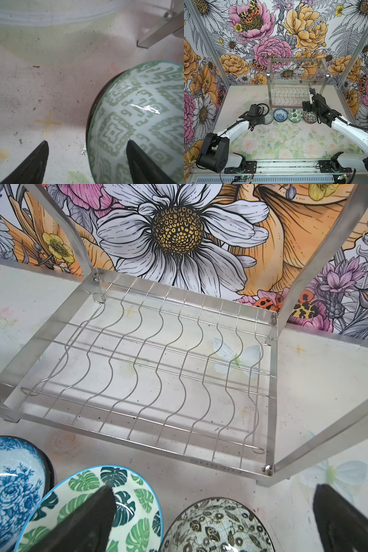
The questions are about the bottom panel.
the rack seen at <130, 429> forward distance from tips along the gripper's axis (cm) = 19.0
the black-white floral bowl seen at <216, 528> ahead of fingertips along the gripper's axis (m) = 0.079
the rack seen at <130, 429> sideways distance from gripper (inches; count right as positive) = -5.0
